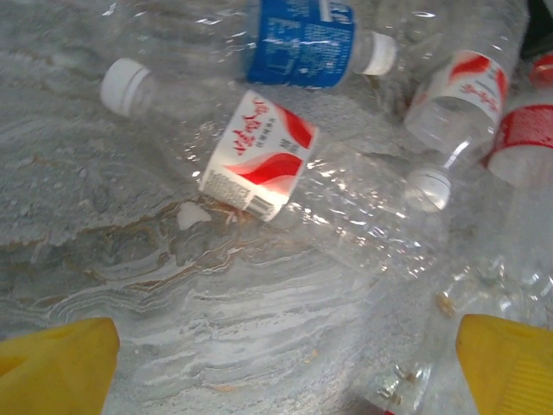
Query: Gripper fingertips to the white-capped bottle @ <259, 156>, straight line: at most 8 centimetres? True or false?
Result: False.
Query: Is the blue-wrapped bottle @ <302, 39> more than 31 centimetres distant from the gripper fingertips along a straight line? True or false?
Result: False.
